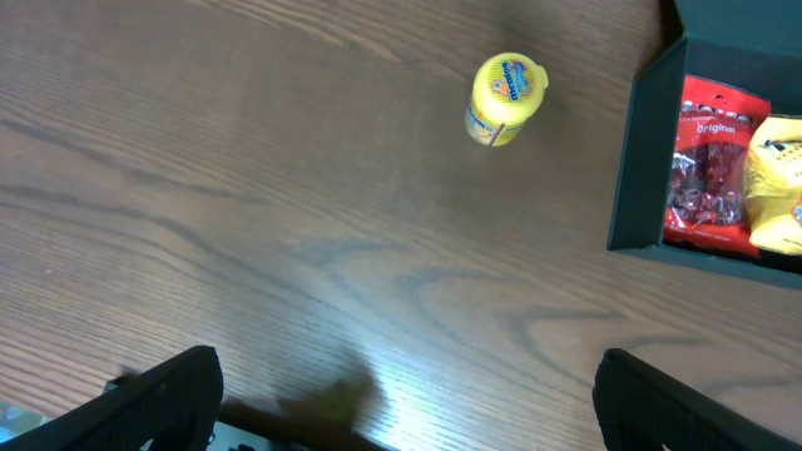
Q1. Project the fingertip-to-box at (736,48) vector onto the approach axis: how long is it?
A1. 0.290 meters

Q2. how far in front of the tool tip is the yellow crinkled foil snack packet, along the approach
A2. 0.278 meters

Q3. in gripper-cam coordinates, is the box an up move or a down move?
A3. up

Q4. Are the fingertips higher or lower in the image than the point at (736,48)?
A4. lower

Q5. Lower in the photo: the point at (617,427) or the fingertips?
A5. the point at (617,427)

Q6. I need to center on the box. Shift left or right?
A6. right

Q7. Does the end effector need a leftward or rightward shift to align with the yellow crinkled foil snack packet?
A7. right

